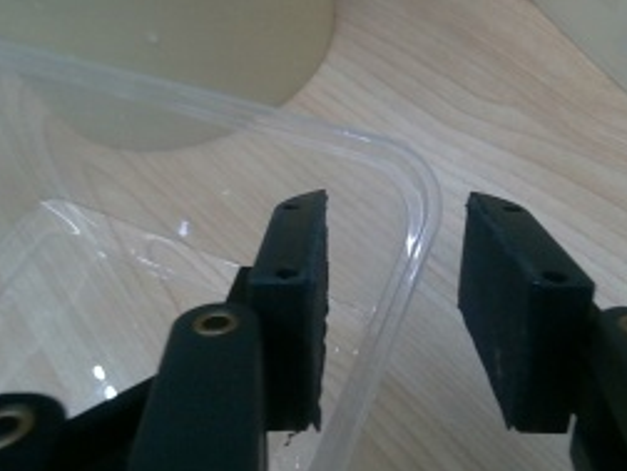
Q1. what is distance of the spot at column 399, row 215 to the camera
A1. 17.4 cm

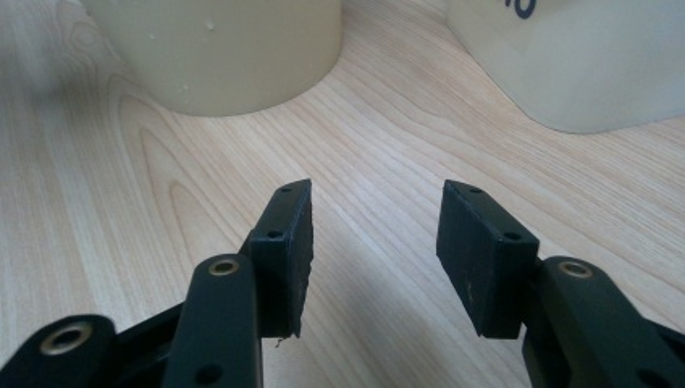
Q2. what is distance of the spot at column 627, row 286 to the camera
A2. 12.5 cm

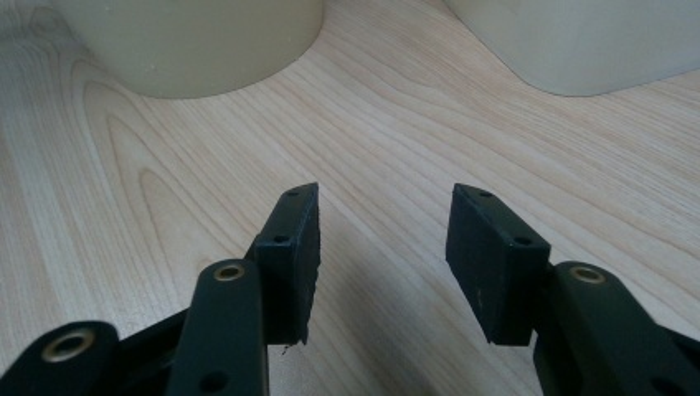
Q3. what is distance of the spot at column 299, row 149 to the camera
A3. 15.9 cm

